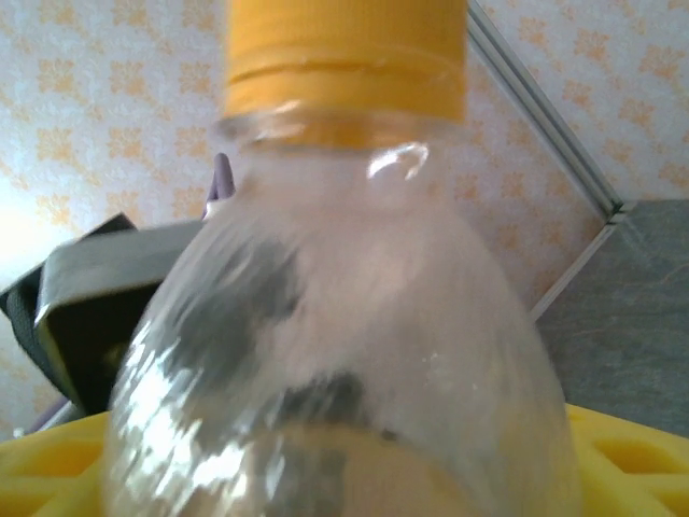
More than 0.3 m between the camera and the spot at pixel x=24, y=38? Yes.
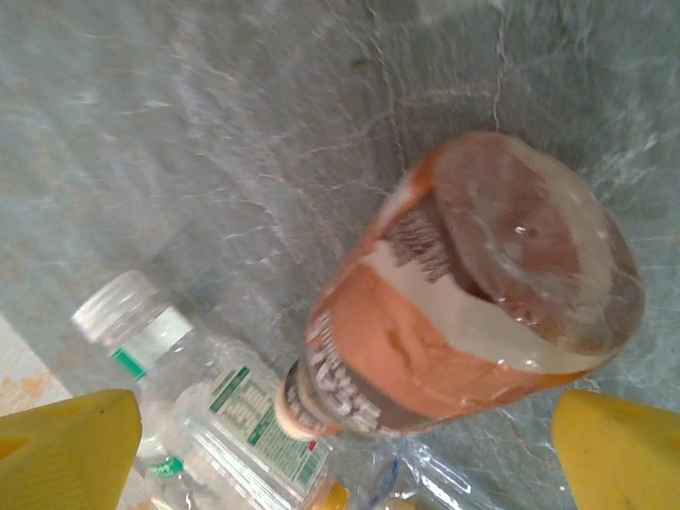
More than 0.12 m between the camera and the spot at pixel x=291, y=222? Yes.
